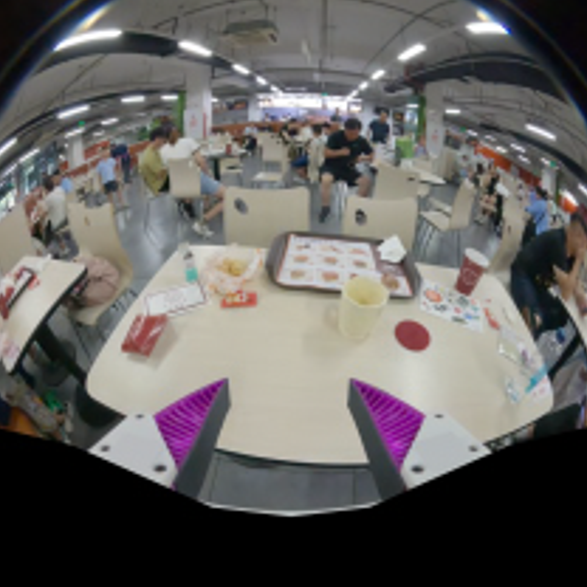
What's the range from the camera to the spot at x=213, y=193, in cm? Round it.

The camera is 218 cm from the spot at x=213, y=193.

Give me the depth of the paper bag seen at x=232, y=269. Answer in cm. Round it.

Approximately 62 cm.

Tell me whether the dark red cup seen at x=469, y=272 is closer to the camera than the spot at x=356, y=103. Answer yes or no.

yes

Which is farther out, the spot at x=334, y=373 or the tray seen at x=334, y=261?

The tray seen at x=334, y=261.

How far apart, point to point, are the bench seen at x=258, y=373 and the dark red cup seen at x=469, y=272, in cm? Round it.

Straight line: 63 cm.

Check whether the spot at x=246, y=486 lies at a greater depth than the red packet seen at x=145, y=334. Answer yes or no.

yes

